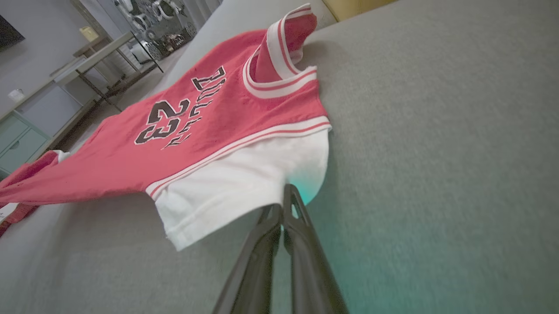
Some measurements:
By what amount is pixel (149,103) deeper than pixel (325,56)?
About 9.9 cm.
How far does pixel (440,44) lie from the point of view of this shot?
About 21.0 cm.
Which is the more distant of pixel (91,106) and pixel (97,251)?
Pixel (91,106).
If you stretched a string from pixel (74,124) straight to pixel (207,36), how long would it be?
About 223.9 cm.
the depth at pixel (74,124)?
About 208.0 cm.
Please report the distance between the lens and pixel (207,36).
About 75.3 cm.
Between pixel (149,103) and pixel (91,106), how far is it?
About 265.5 cm.
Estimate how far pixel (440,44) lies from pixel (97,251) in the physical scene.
About 42.3 cm.
